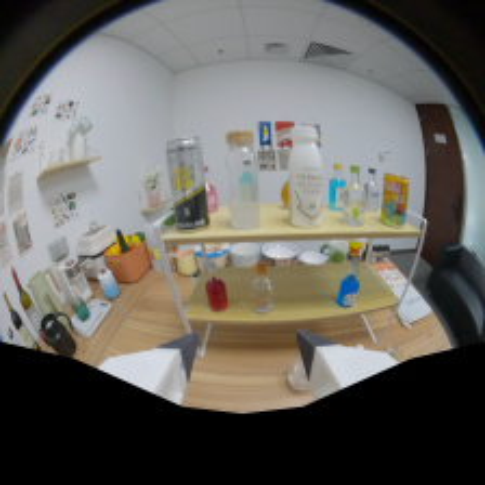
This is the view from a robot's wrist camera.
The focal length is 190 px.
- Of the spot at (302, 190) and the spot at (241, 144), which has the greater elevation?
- The spot at (241, 144)
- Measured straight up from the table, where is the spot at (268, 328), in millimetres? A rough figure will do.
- Roughly 0 mm
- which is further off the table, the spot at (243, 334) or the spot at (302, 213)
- The spot at (302, 213)
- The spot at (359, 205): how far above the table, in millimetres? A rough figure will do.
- Roughly 365 mm
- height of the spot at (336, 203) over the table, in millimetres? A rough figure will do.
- Roughly 345 mm
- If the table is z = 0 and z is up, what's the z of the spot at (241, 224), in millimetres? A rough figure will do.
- Roughly 339 mm
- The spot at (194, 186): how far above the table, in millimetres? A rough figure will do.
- Roughly 399 mm
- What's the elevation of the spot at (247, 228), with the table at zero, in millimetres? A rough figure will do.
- Roughly 332 mm
